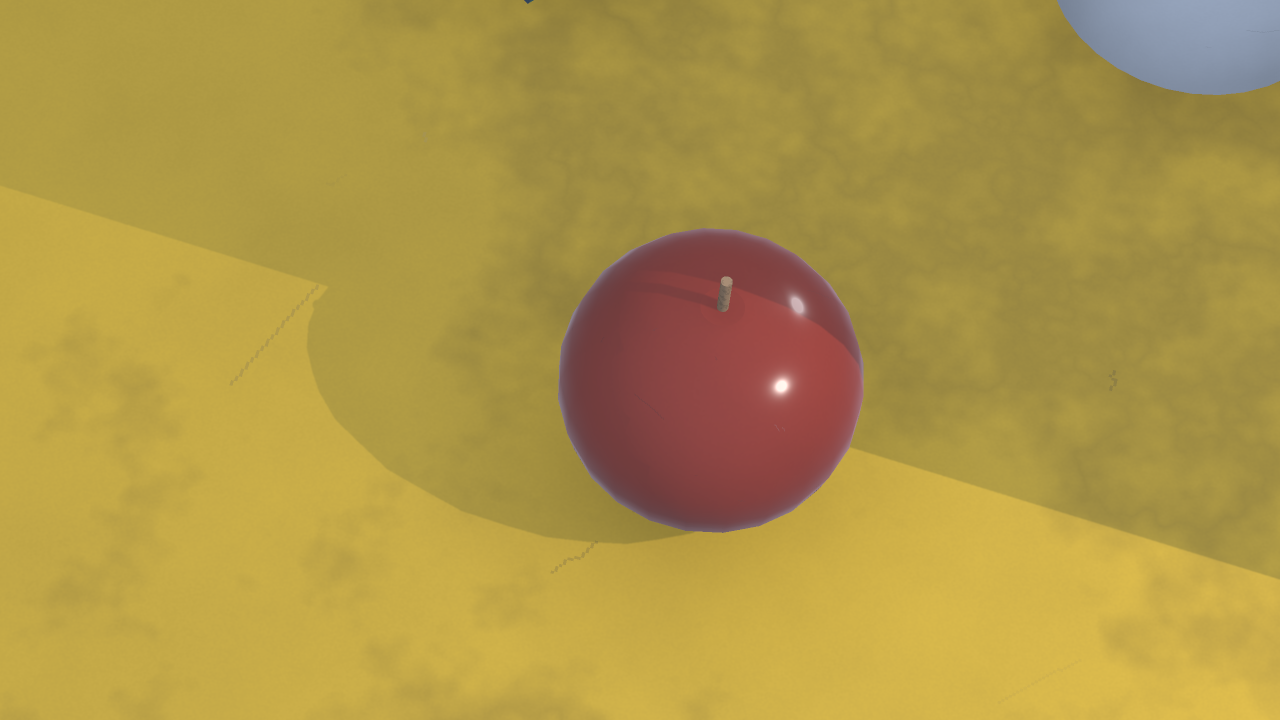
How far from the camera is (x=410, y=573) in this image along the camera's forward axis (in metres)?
0.973

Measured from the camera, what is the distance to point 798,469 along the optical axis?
0.948 meters

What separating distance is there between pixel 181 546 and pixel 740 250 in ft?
0.455

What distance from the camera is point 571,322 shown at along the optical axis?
0.965 metres

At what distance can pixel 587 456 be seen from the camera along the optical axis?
95.7cm

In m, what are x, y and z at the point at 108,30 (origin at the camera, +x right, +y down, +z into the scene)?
(-0.124, -0.077, 1.041)

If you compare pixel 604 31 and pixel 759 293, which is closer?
pixel 759 293

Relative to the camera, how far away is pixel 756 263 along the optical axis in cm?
95.1

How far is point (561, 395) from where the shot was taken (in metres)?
0.962

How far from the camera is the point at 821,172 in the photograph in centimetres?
103.5

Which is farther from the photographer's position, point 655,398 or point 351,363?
point 351,363

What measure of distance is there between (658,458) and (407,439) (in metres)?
0.074

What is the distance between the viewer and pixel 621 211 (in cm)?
102.5

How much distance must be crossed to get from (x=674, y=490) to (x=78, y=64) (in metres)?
0.191

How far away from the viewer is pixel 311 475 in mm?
984

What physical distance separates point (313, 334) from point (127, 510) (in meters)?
0.061

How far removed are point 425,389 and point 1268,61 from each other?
21.6 centimetres

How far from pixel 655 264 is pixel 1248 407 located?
0.492 ft

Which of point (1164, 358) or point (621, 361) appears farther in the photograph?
point (1164, 358)

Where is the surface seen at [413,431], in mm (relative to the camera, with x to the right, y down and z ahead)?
(-50, 16, 991)

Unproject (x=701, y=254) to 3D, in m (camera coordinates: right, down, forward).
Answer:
(0.013, -0.023, 0.951)
